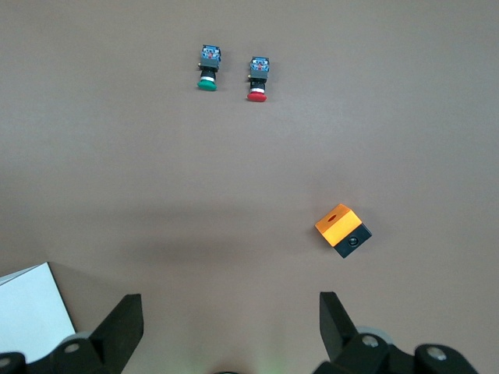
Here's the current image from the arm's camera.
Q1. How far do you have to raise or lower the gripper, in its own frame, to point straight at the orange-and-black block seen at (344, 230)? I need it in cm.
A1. 6.6 cm down

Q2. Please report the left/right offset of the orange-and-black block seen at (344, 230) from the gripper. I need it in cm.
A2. 19.0 cm to the right

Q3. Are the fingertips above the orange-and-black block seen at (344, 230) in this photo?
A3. no

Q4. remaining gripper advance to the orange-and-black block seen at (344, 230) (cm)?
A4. 39.7 cm

